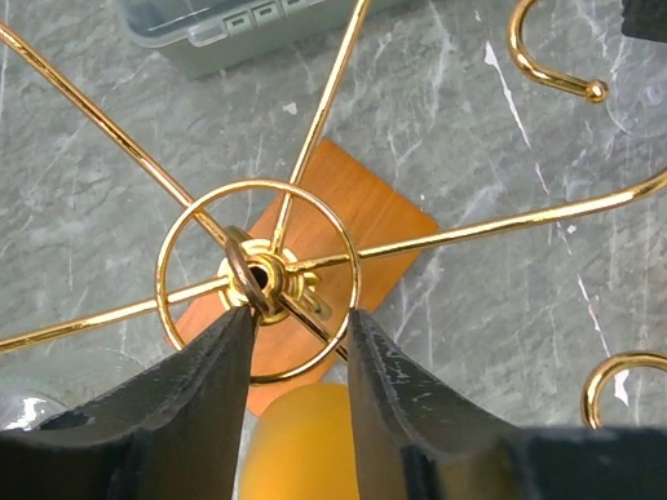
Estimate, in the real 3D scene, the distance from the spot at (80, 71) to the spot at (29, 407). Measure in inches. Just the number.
11.6
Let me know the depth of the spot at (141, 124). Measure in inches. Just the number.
19.0
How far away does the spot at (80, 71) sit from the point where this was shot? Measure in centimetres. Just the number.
48.6
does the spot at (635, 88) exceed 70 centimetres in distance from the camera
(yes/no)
No
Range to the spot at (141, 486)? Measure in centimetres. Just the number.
6.0
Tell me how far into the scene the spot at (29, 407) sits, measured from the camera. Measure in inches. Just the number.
18.4
